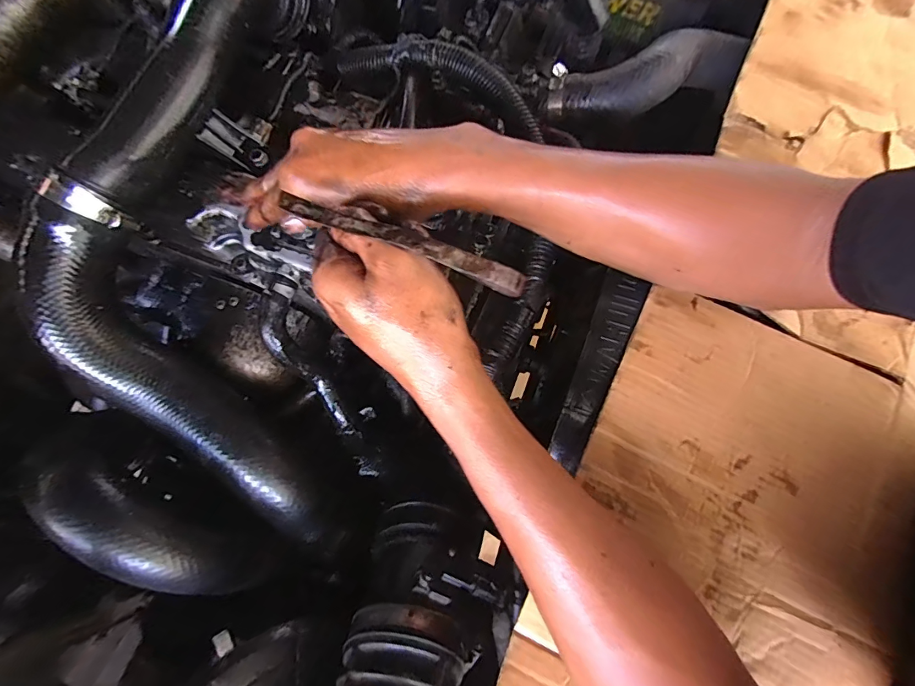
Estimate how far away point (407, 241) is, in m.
0.233
